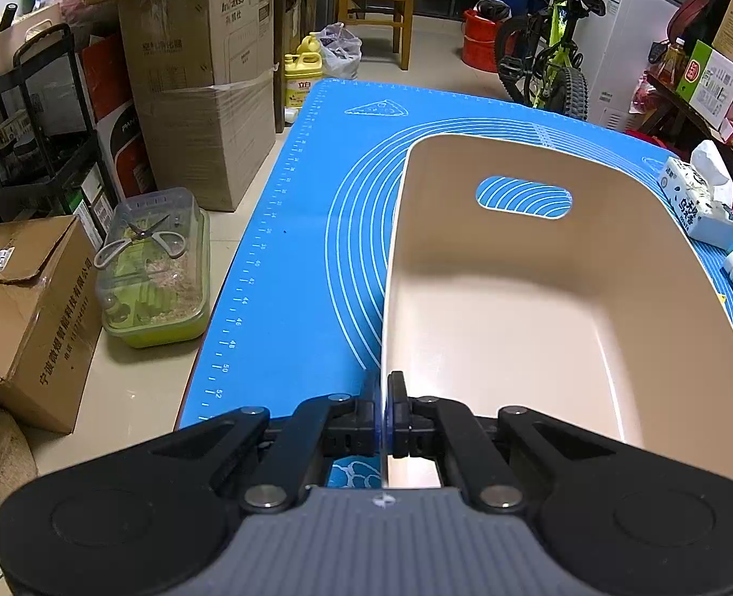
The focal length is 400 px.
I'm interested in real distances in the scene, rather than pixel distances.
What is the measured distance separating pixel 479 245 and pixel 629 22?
1440mm

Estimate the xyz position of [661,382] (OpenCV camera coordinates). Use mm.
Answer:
(207, 62, 223)

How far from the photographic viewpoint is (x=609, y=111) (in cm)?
127.3

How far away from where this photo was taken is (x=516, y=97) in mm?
1432

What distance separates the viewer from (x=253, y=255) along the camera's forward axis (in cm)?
33.4

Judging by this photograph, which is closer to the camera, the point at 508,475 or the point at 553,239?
the point at 508,475

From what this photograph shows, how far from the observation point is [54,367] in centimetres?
58.3

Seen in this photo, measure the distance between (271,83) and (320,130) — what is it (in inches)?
29.78

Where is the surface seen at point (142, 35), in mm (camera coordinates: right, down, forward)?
(-505, -567, 640)

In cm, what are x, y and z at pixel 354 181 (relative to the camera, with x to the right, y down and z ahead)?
(-1.3, -12.2, 40.8)

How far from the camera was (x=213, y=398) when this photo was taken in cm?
25.1

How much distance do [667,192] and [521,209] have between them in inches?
11.40

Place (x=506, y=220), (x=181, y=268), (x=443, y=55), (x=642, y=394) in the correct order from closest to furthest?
(x=642, y=394)
(x=506, y=220)
(x=181, y=268)
(x=443, y=55)

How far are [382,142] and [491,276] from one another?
0.233 m

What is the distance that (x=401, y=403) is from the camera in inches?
4.48

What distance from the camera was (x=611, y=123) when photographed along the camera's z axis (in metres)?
1.309

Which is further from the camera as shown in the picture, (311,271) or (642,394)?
(311,271)

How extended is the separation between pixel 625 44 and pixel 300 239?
4.977 ft

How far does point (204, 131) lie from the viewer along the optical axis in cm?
84.7

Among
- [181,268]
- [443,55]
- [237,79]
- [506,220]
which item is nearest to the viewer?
[506,220]

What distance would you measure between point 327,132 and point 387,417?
43.2 centimetres

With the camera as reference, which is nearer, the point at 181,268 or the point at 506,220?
the point at 506,220

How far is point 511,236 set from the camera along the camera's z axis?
31.1 centimetres
